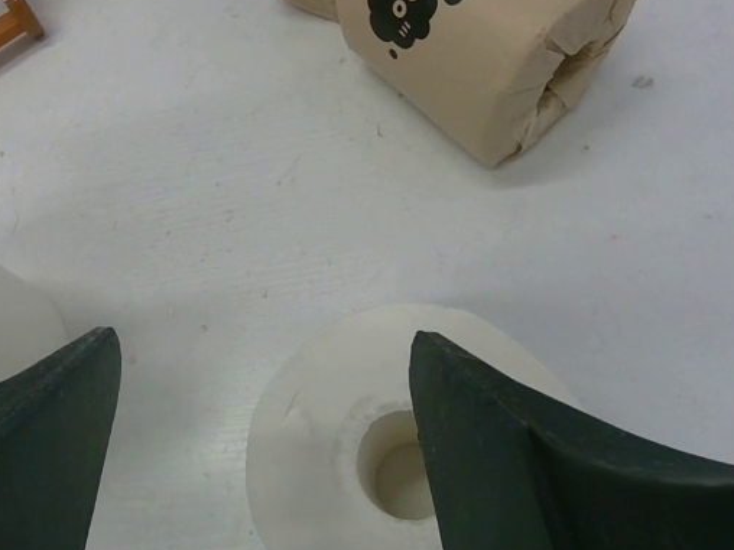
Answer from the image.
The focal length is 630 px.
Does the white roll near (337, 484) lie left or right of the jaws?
Pretty sure it's right.
